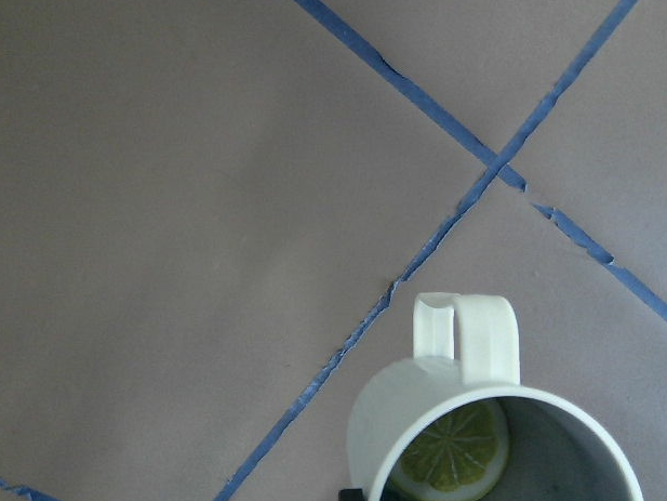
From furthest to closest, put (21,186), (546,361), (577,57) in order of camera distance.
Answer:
1. (546,361)
2. (577,57)
3. (21,186)

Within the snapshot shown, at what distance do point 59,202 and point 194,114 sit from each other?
0.101 metres

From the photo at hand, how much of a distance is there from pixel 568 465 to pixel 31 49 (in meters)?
0.341

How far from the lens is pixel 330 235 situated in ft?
1.129

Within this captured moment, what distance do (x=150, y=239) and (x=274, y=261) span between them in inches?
3.20

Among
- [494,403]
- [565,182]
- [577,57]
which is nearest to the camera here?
[494,403]

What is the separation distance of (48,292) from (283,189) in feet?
0.552

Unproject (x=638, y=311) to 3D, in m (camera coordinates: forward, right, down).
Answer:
(0.399, 0.242, 0.048)

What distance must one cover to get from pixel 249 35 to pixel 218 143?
67mm

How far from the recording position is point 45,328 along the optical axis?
33.6 centimetres

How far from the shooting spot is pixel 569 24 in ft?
1.062

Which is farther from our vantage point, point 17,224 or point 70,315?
point 70,315

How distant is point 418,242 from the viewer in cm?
35.5

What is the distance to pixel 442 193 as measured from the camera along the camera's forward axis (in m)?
0.346

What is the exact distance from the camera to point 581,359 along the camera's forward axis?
0.405m

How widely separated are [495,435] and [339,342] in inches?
6.81

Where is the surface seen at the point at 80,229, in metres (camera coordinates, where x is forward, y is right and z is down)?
(0.320, -0.161, -0.013)

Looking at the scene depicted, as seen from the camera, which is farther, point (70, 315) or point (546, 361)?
point (546, 361)

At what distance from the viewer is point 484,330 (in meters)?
0.164

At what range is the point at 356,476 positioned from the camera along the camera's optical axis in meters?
0.175

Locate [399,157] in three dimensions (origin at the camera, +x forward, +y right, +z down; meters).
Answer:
(0.335, 0.044, -0.062)

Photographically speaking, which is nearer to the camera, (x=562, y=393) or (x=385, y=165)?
(x=385, y=165)

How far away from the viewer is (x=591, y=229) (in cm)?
37.1
